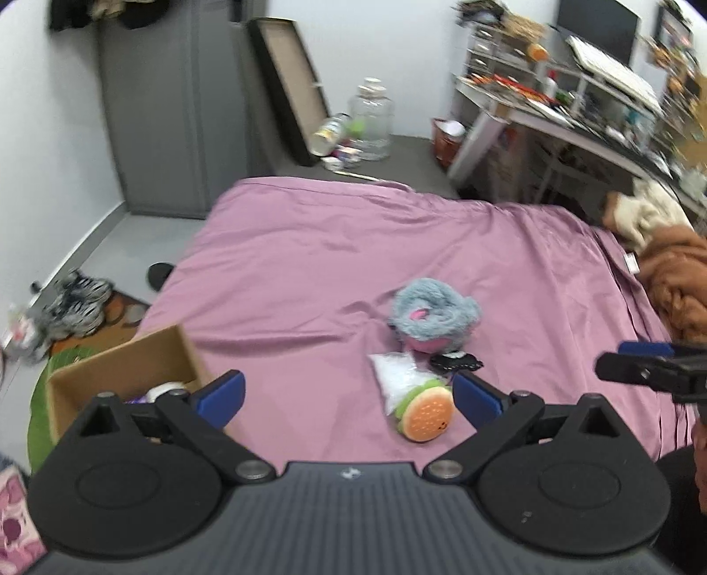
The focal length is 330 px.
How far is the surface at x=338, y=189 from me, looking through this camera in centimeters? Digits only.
60.6

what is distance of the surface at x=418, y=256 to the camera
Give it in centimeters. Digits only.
49.8

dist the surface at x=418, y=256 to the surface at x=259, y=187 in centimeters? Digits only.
33.2

